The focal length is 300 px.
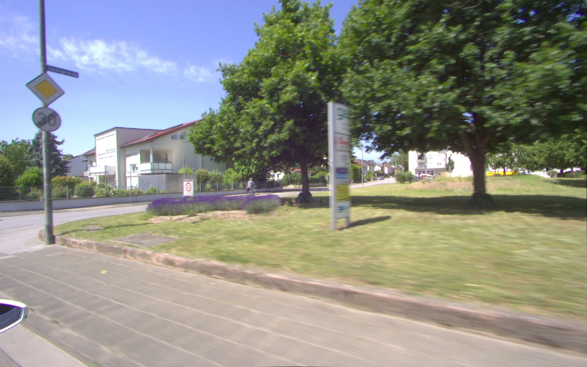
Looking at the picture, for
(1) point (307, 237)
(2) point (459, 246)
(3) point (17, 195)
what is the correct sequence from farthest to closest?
(3) point (17, 195) > (1) point (307, 237) > (2) point (459, 246)

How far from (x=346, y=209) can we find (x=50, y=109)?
7916 mm

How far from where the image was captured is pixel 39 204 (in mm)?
19488

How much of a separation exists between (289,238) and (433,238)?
2793 millimetres

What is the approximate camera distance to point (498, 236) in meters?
6.02

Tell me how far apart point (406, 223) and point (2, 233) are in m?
12.5

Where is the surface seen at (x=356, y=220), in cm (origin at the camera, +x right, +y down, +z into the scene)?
(182, 87, 871)

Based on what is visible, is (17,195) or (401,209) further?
(17,195)

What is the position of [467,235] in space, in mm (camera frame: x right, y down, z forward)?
(3492, 895, 6043)

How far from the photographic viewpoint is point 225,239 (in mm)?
6225

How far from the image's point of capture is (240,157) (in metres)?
15.6

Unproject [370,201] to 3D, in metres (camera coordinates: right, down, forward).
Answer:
(4.05, 0.63, 15.96)

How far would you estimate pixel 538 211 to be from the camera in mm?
10143

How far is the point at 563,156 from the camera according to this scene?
28.2 m

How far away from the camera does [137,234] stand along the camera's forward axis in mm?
7388

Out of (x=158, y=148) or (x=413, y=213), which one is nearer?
(x=413, y=213)

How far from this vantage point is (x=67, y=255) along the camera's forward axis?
6.32 meters

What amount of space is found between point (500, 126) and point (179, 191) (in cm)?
2666

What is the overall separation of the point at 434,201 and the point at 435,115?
319 inches

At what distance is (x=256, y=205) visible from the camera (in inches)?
402

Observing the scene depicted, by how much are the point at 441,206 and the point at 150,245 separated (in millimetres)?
11050

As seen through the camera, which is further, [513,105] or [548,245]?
[513,105]

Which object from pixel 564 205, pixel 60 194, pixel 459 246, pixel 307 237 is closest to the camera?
pixel 459 246
